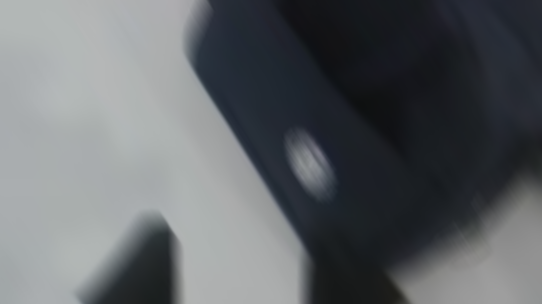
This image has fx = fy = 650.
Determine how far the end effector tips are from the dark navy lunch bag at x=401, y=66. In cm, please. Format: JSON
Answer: {"result_cm": 21.2}
